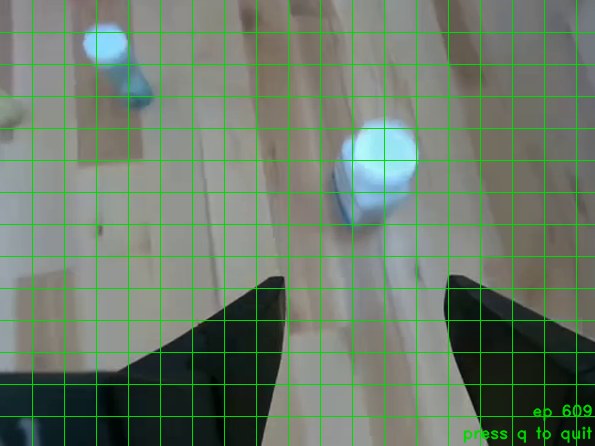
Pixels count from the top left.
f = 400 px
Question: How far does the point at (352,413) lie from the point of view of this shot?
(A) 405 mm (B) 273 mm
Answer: (B) 273 mm

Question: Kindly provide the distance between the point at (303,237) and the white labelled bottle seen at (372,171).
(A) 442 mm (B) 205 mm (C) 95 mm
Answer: (C) 95 mm

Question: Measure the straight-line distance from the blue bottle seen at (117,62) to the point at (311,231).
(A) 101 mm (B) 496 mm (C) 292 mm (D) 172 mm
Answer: (D) 172 mm

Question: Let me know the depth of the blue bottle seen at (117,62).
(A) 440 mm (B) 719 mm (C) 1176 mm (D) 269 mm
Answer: (D) 269 mm

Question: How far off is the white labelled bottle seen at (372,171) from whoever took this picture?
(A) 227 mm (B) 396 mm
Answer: (A) 227 mm

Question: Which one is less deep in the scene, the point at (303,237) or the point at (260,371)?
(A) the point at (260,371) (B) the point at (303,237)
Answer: (A) the point at (260,371)

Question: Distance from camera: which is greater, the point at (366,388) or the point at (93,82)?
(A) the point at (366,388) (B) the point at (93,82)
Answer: (B) the point at (93,82)

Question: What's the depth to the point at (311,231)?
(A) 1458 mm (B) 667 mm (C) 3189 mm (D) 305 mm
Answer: (D) 305 mm

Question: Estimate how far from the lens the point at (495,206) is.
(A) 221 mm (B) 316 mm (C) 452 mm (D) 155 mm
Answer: (B) 316 mm

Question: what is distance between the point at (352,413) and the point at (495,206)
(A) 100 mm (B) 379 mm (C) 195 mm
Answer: (C) 195 mm

